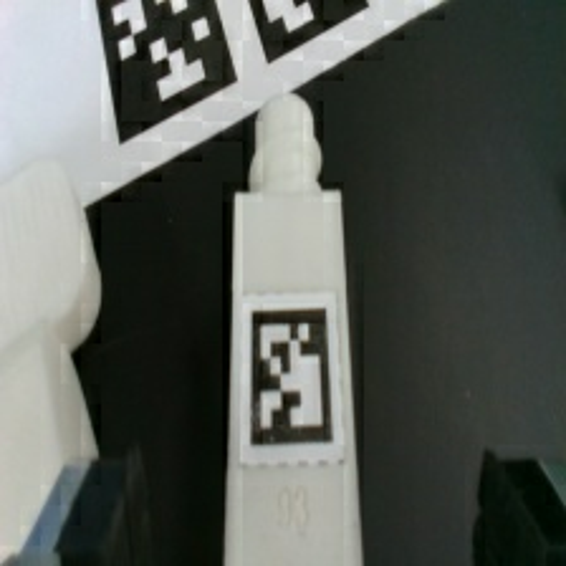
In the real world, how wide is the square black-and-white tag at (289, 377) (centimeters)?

2.5 centimeters

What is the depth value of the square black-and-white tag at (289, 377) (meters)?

Close to 0.100 meters.

